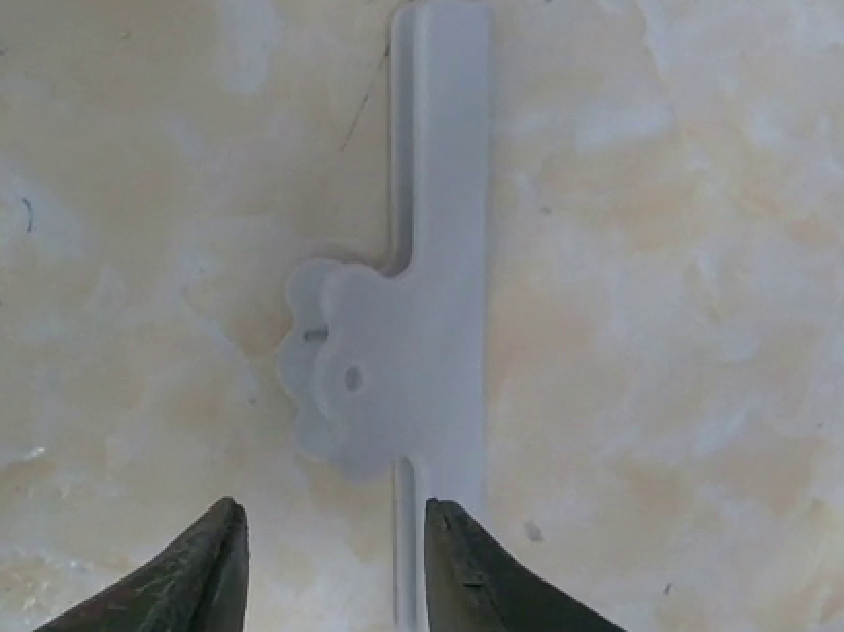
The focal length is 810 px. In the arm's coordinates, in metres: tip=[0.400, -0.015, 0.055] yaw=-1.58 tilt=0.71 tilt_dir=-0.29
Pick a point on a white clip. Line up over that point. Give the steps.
White clip: at (402, 350)
Where the gripper would land: (300, 460)
Gap right in the picture ≈ 0.020 m
Gap up in the picture ≈ 0.026 m
Picture right, in the arm's axes = (cos(yaw), sin(yaw)) = (cos(-1.58), sin(-1.58)) = (-0.009, -1.000)
Picture up, in the arm's axes = (-sin(yaw), cos(yaw)) = (1.000, -0.009)
Move = gap right * picture right + gap up * picture up = 0.020 * (-0.009, -1.000) + 0.026 * (1.000, -0.009) = (0.026, -0.020) m
New position = tip + move = (0.400, -0.015) + (0.026, -0.020) = (0.426, -0.035) m
Distance to move = sqrt(0.026^2 + (-0.020)^2) = 0.033 m
Already lined up (within 0.02 m)? 0.033 >= 0.02, so no
